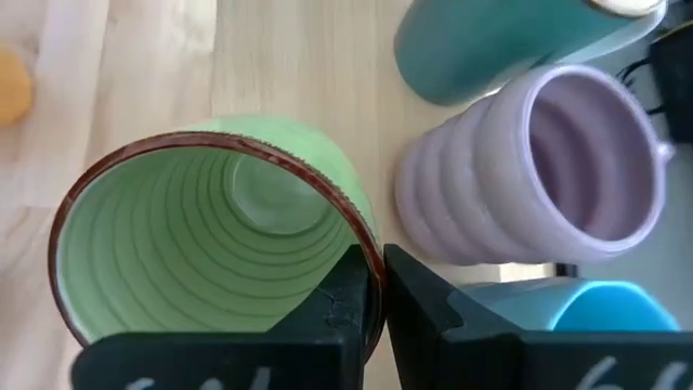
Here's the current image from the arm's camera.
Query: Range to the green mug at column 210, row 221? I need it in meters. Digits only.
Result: 0.145
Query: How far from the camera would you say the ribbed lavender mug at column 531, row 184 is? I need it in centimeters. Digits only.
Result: 13.2
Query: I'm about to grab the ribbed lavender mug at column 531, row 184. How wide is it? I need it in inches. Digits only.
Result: 3.2
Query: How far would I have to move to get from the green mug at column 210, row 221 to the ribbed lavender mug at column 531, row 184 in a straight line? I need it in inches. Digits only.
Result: 5.0
